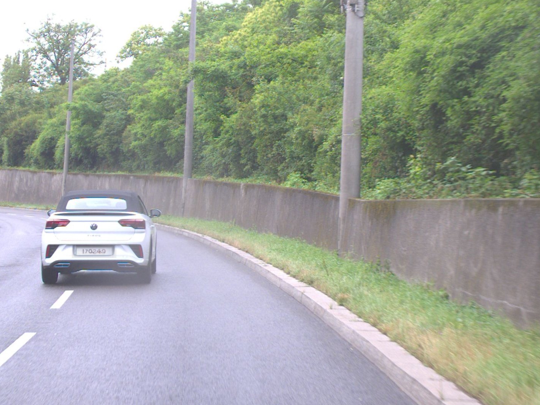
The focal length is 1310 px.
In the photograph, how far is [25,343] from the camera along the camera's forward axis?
12717 millimetres

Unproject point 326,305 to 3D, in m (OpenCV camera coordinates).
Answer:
(0.70, 1.26, 16.18)

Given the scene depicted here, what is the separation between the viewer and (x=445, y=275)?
16.5 meters

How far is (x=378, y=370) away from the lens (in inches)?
435

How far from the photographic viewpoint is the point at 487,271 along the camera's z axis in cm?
1428

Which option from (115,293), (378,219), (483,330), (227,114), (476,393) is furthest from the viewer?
(227,114)

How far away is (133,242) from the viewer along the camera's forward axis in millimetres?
19899

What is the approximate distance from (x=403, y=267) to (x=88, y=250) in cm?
481

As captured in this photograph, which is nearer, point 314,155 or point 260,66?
point 314,155

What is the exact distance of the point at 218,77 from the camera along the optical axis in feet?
180

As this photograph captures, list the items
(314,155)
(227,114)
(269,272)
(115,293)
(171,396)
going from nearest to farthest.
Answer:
1. (171,396)
2. (115,293)
3. (269,272)
4. (314,155)
5. (227,114)

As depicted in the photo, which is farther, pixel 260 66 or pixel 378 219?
pixel 260 66

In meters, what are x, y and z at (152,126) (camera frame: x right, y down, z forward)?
(-6.64, -4.25, 73.84)

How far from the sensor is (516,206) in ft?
43.6

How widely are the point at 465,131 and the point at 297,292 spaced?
137 inches

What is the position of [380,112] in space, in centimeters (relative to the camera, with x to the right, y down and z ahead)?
(207, -167, 2461)

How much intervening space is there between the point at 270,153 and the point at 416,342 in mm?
33439

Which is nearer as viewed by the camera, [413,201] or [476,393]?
[476,393]

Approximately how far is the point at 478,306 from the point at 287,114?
2715 centimetres

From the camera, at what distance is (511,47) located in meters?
17.3

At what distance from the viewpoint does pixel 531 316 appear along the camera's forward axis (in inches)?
486

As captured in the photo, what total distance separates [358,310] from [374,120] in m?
9.94

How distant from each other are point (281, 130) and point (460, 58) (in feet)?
80.5
